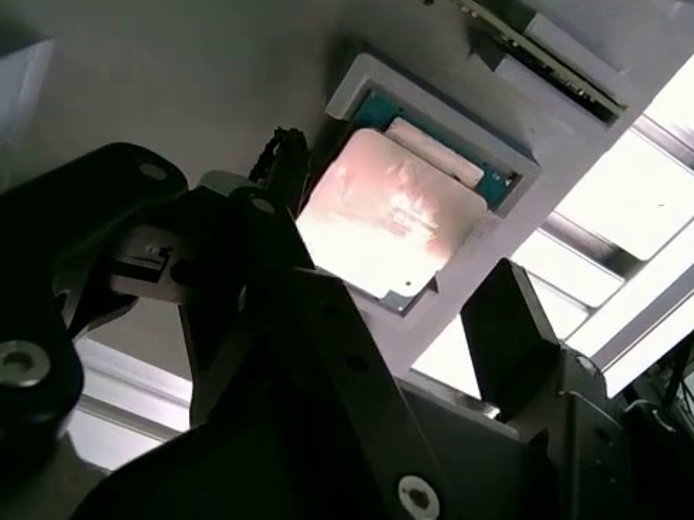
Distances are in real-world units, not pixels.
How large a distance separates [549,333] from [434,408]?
0.169 ft

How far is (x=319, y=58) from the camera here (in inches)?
5.73

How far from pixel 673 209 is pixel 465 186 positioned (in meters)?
0.08

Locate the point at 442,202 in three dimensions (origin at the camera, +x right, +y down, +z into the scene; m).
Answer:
(0.026, -0.015, 0.150)

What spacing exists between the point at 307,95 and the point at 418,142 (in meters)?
0.03

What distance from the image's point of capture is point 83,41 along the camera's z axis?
14.5cm

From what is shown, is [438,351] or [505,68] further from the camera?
[438,351]

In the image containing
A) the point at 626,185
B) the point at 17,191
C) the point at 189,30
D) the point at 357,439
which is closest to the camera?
the point at 357,439

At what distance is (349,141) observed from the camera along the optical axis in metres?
0.14

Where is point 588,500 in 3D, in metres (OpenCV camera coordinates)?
(0.033, 0.033, 0.077)

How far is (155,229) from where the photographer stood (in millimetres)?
100

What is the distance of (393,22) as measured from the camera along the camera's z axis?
140mm

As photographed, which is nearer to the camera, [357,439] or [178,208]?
[357,439]

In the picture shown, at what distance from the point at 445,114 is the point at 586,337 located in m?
0.11

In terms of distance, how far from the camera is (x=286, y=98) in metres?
0.15

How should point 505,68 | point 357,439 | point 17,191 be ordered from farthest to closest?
1. point 505,68
2. point 17,191
3. point 357,439

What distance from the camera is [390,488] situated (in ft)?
0.21

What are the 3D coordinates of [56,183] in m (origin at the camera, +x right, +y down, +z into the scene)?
(-0.048, -0.013, 0.094)

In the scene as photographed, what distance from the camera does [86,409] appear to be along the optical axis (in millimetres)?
229

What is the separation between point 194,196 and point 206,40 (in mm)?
55

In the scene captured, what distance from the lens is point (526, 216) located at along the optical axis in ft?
0.55

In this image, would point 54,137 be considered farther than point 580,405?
Yes

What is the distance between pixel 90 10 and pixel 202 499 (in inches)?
5.02
